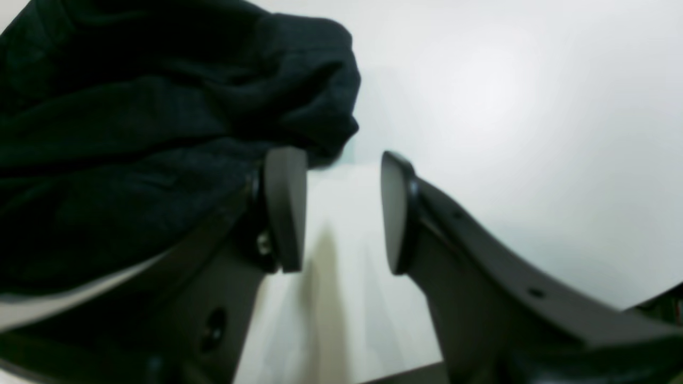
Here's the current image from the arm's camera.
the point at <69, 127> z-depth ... 6.2in.
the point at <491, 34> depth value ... 6.7in.
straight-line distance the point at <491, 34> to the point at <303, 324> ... 7.8in.
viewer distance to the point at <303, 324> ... 6.4in.
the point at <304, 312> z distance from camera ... 6.4in.
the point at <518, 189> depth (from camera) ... 6.3in.
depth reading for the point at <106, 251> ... 6.0in.
